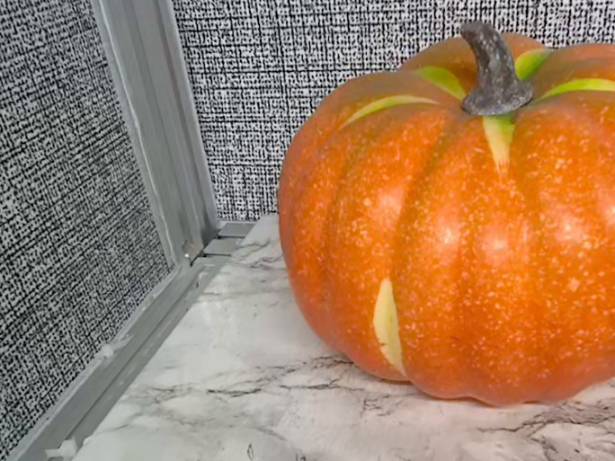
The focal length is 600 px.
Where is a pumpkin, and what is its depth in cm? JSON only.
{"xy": [503, 183], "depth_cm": 23.4}
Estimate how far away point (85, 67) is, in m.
0.39
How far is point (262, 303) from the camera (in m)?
0.38
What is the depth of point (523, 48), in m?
0.33
